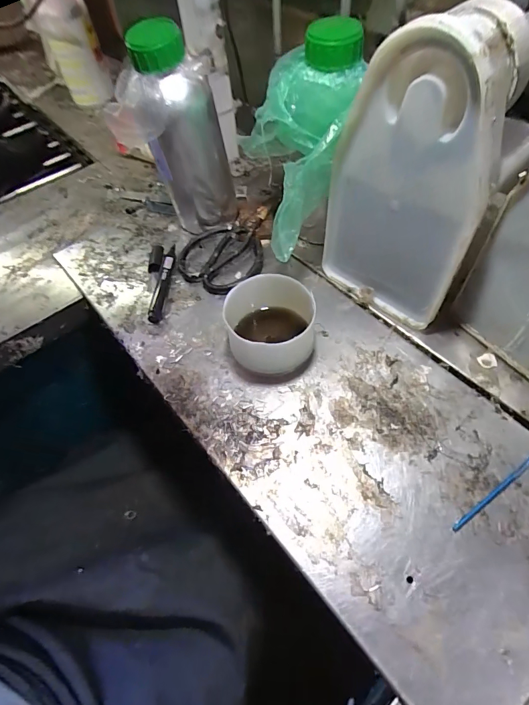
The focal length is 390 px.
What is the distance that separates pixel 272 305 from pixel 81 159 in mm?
648

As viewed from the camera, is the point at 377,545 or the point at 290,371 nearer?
the point at 377,545

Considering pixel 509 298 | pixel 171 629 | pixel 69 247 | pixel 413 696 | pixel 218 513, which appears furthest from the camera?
pixel 218 513

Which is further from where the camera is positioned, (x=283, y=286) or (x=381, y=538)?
(x=283, y=286)

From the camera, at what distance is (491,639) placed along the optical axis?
0.277 m

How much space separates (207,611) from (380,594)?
22.3 centimetres

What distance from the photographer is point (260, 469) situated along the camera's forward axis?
0.356 m

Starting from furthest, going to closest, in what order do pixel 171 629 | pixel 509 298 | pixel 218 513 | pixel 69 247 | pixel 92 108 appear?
pixel 92 108, pixel 218 513, pixel 69 247, pixel 171 629, pixel 509 298

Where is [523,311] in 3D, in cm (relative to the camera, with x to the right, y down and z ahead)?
(24.6, -3.9, 37.1)

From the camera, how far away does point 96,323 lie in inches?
22.37

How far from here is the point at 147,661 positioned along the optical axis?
1.327 feet

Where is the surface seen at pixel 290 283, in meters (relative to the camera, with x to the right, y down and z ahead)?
(0.026, -0.070, 0.399)

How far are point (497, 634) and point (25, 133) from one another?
1.154 meters

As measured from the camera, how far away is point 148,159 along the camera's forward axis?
2.179ft

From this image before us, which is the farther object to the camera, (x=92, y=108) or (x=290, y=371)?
(x=92, y=108)

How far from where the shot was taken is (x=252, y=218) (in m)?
0.530

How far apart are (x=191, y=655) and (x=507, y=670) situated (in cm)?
30.1

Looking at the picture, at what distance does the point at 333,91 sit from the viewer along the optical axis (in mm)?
352

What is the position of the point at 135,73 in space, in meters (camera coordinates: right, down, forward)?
(-0.132, -0.286, 0.399)

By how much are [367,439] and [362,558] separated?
0.329 feet

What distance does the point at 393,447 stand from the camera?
0.357 metres

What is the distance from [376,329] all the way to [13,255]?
51.6 cm

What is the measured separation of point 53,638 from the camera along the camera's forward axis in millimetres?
396
